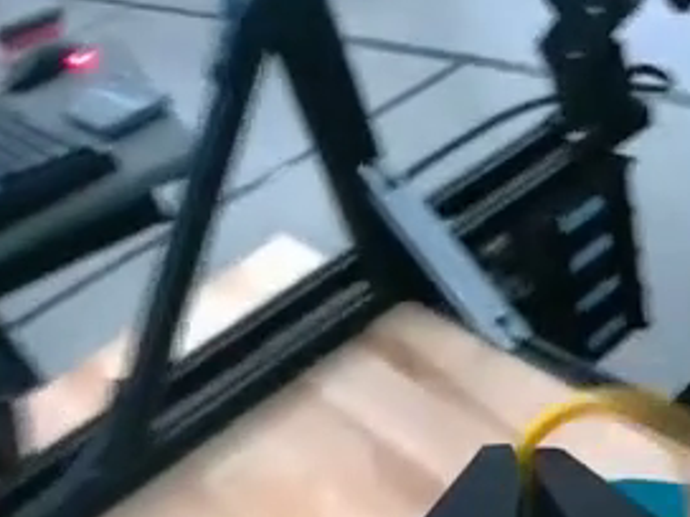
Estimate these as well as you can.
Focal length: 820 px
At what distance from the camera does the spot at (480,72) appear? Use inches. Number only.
119.7
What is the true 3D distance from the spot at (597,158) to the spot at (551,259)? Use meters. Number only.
0.090
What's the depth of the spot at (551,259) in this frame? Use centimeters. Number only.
66.3
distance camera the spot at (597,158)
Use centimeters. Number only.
66.0
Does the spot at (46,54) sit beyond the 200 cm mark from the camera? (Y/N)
N
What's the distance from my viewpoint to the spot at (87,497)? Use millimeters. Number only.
510
